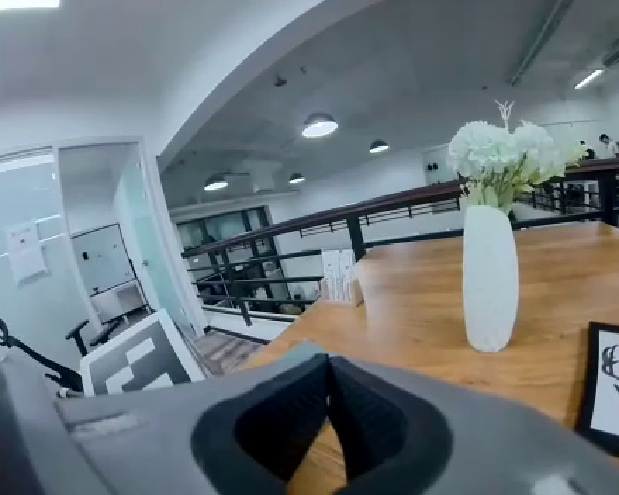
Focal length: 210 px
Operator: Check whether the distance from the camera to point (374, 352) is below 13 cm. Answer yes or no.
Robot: No.
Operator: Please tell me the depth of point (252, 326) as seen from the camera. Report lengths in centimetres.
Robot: 217.3 cm.
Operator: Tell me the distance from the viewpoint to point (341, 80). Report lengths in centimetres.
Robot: 311.3 cm.
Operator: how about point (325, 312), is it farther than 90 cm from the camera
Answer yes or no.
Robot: No.
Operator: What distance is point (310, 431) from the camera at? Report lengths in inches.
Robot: 3.3 in.
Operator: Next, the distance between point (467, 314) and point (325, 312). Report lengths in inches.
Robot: 12.6 in.
